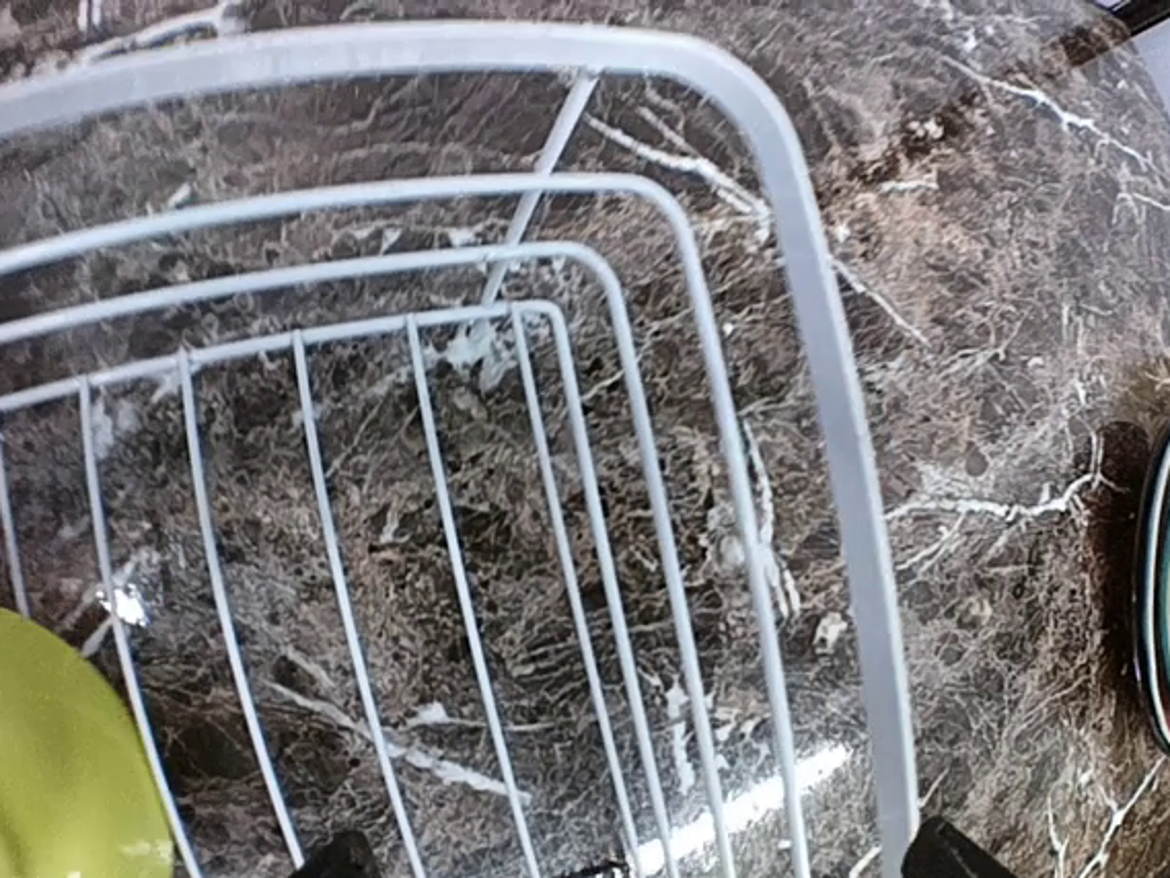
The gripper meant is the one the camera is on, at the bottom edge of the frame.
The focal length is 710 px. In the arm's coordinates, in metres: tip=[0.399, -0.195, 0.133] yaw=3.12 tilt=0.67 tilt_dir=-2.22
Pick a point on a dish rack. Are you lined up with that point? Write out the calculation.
Dish rack: at (585, 56)
Going straight down, the gripper lands at: (478, 720)
Offset right in the picture ≈ -0.008 m (as if seen from straight overhead; perspective puts the point's pixel right of the landing spot)
Offset up in the picture ≈ 0.130 m
Picture right, in the arm's axes = (cos(yaw), sin(yaw)) = (cos(3.12), sin(3.12)) = (-1.000, 0.022)
Picture up, in the arm's axes = (-sin(yaw), cos(yaw)) = (-0.022, -1.000)
Move = offset right · picture right + offset up · picture up = -0.008 · (-1.000, 0.022) + 0.130 · (-0.022, -1.000) = (0.005, -0.130) m
Target = tip + move = (0.399, -0.195) + (0.005, -0.130) = (0.404, -0.325) m
Distance to move = √(0.005² + (-0.130)²) = 0.130 m
Lined up (within 0.02 m)? 0.130 ≥ 0.02, so no
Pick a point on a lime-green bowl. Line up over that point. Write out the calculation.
Lime-green bowl: at (81, 852)
Going straight down, the gripper lands at: (478, 720)
Offset right in the picture ≈ -0.103 m
Offset up in the picture ≈ -0.016 m
Picture right, in the arm's axes = (cos(yaw), sin(yaw)) = (cos(3.12), sin(3.12)) = (-1.000, 0.022)
Picture up, in the arm's axes = (-sin(yaw), cos(yaw)) = (-0.022, -1.000)
Move = offset right · picture right + offset up · picture up = -0.103 · (-1.000, 0.022) + (-0.016) · (-0.022, -1.000) = (0.103, 0.014) m
Target = tip + move = (0.399, -0.195) + (0.103, 0.014) = (0.502, -0.181) m
Distance to move = √(0.103² + 0.014²) = 0.104 m
Lined up already (within 0.02 m)? 0.104 ≥ 0.02, so no
